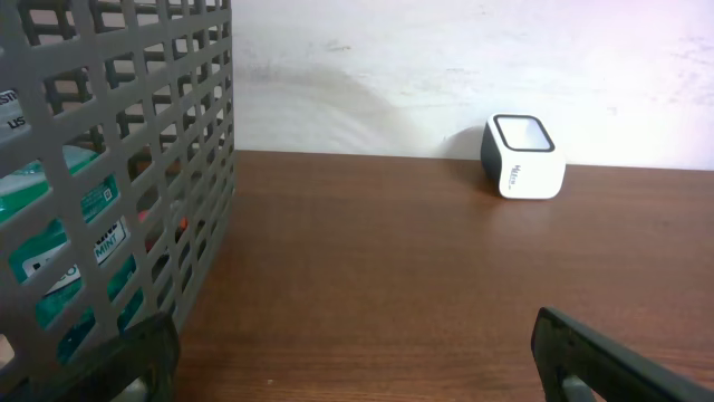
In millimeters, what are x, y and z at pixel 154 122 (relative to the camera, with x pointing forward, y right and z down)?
(206, -117, -45)

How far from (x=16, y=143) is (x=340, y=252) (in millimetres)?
304

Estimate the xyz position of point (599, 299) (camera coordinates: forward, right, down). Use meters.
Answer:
(0.349, 0.234, 0.095)

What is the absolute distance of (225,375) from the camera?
0.27 metres

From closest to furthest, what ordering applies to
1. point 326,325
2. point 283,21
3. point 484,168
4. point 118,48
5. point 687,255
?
point 118,48, point 326,325, point 687,255, point 283,21, point 484,168

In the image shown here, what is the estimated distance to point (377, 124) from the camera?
24.05 inches

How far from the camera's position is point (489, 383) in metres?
0.27

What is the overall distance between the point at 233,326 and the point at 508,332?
9.27 inches

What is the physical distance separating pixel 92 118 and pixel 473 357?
29.3 centimetres

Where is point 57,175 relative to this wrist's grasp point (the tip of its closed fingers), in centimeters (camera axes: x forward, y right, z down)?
(4.0, -11.3, -4.3)

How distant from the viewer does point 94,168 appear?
157 mm

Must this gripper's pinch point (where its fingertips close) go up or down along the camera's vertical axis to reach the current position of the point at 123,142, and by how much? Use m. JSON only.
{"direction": "up", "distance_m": 0.063}

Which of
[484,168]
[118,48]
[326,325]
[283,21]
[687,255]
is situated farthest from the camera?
[484,168]

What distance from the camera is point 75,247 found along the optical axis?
0.489ft

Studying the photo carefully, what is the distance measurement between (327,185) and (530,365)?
34.2cm

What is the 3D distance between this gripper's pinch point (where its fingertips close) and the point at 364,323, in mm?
232

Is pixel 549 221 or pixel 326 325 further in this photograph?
pixel 549 221

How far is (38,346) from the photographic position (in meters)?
0.13

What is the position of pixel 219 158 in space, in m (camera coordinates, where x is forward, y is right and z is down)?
(0.349, -0.135, -0.042)

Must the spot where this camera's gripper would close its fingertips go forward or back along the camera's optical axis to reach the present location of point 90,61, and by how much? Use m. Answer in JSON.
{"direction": "forward", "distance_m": 0.050}

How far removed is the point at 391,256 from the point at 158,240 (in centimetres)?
23.4

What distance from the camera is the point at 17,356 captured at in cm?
12.5

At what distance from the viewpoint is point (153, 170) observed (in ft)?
0.69

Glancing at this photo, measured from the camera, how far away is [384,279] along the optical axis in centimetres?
36.3

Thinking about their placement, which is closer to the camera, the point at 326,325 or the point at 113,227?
the point at 113,227

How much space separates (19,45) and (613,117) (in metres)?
0.72

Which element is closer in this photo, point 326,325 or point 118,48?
point 118,48
